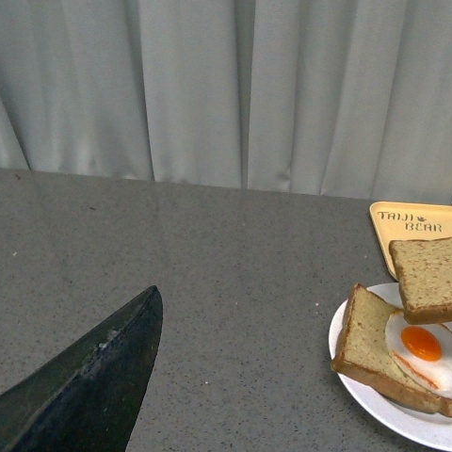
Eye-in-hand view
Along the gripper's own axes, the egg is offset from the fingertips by 13.5 cm right, 22.3 cm down and 18.2 cm forward.
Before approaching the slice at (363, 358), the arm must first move 6.7 cm right and 21.5 cm down.
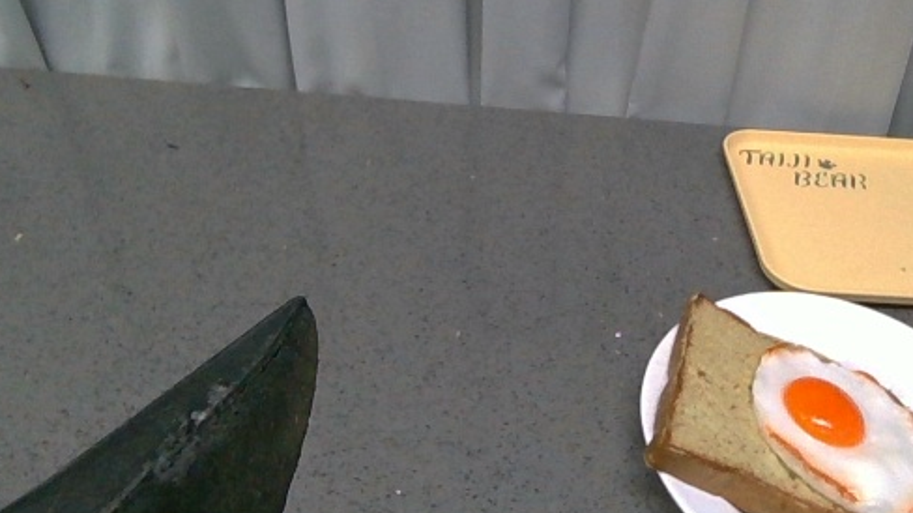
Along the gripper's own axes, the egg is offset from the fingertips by 13.6 cm right, 22.6 cm down and 17.9 cm forward.
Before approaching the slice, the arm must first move 6.4 cm right and 21.9 cm down.
